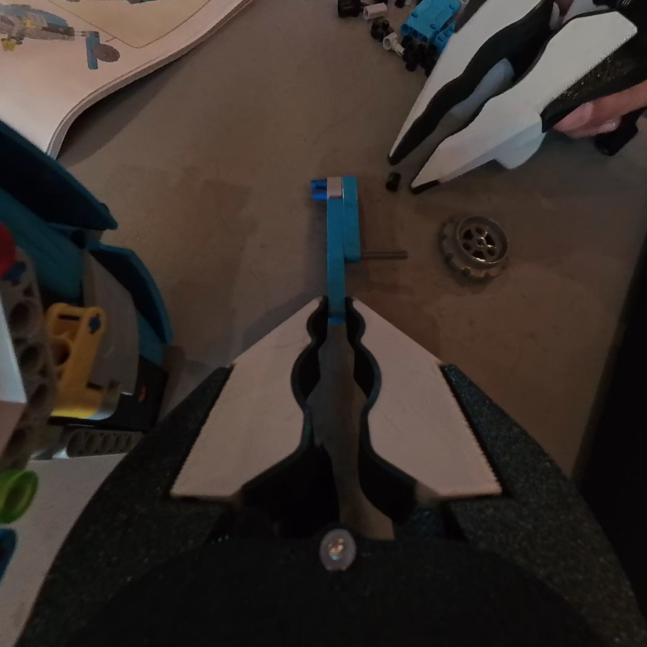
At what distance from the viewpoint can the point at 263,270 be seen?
6.72 inches

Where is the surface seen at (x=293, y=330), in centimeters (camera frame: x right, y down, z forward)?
(-0.9, 0.3, 11.1)

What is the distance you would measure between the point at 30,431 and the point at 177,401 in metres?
0.084

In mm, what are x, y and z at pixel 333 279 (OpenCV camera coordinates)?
(5, -20, 152)

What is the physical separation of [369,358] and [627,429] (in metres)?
0.145

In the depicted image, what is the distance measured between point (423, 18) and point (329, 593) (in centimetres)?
32.8

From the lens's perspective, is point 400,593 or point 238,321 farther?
point 238,321

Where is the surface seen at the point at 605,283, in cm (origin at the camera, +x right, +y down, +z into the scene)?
(17.1, -2.4, 19.4)

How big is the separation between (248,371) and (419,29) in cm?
27.5

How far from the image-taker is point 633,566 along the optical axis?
0.409ft

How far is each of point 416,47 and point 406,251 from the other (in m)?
0.153

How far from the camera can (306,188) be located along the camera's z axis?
0.191 meters

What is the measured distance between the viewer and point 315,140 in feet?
0.665

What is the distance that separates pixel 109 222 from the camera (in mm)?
87

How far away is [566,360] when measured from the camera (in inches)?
6.83

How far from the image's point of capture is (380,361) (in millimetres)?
96

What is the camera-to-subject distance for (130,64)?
19.1cm

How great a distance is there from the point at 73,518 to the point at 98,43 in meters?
0.233

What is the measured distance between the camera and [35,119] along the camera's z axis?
0.557 feet
